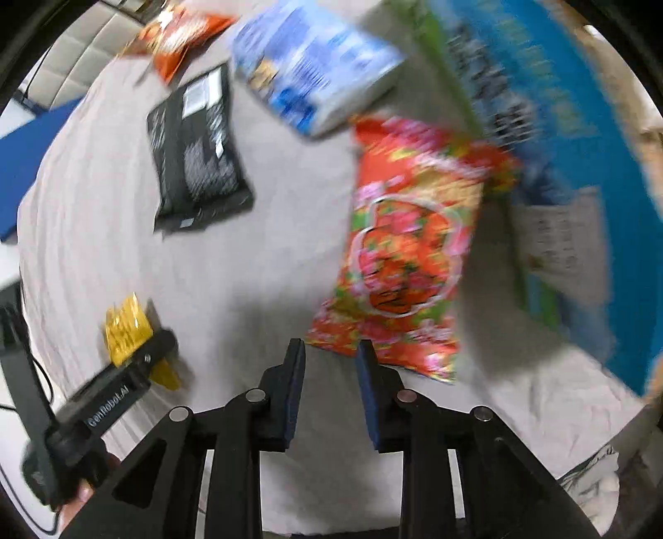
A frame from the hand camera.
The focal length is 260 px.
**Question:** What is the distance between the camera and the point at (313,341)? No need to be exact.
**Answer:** 14 cm.

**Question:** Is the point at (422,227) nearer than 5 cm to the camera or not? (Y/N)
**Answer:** N.

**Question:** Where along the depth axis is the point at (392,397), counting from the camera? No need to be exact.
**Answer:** 7 cm.

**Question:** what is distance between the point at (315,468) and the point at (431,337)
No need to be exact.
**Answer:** 14 cm.

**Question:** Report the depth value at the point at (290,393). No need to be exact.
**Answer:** 8 cm.

